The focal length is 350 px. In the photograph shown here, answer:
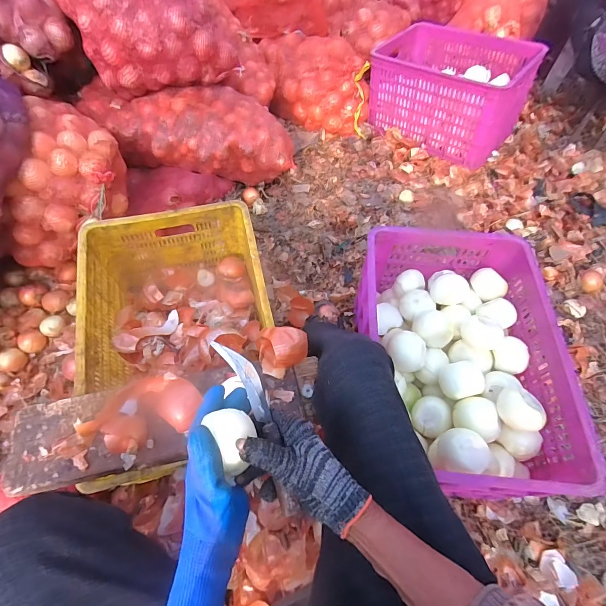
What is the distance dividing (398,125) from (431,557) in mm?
1389

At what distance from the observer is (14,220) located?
87.9 cm

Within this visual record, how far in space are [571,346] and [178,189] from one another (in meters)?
1.270

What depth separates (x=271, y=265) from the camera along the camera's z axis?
107.8cm

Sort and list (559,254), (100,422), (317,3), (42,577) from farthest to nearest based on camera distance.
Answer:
(317,3) > (559,254) > (100,422) > (42,577)

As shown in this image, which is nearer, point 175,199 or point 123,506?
point 123,506

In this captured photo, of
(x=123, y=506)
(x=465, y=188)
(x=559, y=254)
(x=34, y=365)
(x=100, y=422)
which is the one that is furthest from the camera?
(x=465, y=188)

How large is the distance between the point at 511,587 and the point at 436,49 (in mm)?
1720

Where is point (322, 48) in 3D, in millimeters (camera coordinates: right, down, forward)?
(75, -950, 1304)

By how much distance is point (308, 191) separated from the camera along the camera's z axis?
49.43 inches

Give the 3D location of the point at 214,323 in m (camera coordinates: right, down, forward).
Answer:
(-0.206, 0.048, 0.812)

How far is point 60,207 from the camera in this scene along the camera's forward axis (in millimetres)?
874

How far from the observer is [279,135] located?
1134 millimetres

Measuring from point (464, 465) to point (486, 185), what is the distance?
38.84 inches

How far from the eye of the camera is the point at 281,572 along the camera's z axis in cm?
59.0

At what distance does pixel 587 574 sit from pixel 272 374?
75.2cm

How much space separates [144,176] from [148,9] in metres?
0.446

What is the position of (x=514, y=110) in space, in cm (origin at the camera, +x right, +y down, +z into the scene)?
(71.9, -65.5, 119.0)

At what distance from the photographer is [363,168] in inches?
52.08

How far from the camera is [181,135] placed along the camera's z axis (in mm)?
1081

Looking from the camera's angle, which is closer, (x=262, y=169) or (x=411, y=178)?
(x=262, y=169)

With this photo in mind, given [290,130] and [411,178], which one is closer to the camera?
[411,178]

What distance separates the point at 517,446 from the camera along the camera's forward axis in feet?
2.241
